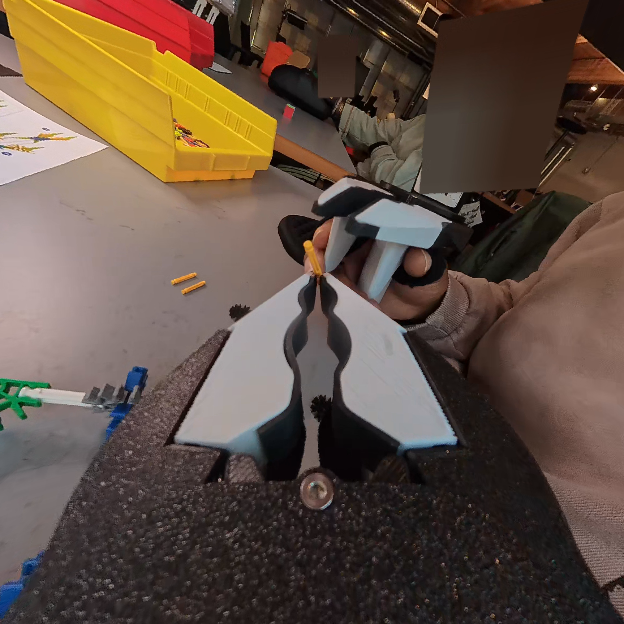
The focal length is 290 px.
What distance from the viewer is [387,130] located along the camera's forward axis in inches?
46.12

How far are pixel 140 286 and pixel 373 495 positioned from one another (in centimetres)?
24.7

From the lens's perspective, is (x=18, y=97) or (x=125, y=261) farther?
(x=18, y=97)

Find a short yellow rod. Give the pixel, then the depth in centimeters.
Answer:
(312, 258), 14.8 centimeters

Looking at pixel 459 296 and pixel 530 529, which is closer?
pixel 530 529

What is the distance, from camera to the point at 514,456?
61 millimetres

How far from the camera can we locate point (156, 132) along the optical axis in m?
0.341

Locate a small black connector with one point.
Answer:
(238, 311)

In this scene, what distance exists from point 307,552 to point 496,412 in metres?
0.053

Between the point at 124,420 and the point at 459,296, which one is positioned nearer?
the point at 124,420

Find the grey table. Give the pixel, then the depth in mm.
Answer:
(125, 241), 272 mm

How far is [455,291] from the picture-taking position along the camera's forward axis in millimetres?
285

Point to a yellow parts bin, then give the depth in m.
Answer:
(208,154), 0.384 m

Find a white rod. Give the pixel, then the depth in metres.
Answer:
[55, 396], 0.143 metres

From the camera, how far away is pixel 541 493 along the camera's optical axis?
55mm

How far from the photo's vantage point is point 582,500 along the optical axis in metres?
0.150

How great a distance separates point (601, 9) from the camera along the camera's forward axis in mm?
2718

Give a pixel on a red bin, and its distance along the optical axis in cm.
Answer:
[107, 8], 50.5 cm

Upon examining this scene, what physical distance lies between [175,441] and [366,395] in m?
0.046

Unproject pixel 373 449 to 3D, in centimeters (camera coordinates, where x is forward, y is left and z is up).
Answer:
(6.9, -1.5, -3.2)

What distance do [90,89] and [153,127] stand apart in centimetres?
10.5

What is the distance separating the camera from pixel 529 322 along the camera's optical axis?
239 millimetres

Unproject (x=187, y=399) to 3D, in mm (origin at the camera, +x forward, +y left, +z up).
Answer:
(75, 31, -22)
